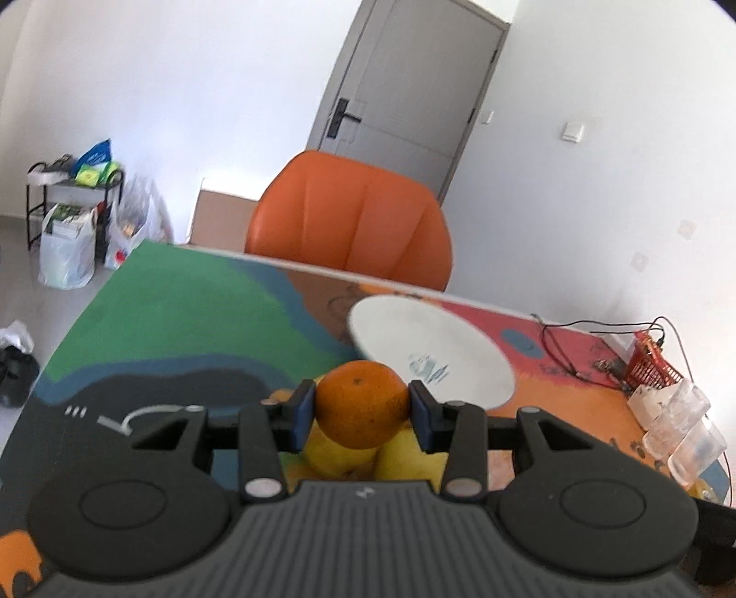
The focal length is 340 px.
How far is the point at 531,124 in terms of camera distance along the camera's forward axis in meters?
1.313

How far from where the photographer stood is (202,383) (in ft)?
0.854

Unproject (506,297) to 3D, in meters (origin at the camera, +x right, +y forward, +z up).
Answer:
(0.616, 1.381, 0.036)

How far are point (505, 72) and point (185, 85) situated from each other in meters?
1.762

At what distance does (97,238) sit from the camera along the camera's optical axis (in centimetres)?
139.8

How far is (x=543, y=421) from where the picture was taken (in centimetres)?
8.6

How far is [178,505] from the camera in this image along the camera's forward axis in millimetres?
49

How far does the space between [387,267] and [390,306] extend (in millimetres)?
404

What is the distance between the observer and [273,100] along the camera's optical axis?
4.921 feet

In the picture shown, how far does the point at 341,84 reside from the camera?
153.3 centimetres

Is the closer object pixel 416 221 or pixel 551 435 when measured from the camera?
pixel 551 435

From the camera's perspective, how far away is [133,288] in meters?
0.326

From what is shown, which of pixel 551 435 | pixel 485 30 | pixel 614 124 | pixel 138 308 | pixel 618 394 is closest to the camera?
pixel 551 435

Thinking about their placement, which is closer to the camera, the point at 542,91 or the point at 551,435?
the point at 551,435

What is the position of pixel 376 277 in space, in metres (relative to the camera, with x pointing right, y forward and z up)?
(0.033, 0.825, 0.070)

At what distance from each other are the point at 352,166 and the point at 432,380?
0.595 metres

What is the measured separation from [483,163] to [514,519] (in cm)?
191.3

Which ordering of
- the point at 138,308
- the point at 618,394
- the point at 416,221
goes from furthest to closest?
the point at 416,221 → the point at 618,394 → the point at 138,308

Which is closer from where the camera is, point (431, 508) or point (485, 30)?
point (431, 508)

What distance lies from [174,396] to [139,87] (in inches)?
74.72

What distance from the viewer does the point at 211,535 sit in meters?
0.043

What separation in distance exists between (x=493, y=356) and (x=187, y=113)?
1.824 m

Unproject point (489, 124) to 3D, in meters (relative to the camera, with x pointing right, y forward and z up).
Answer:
(0.706, 1.632, 1.019)
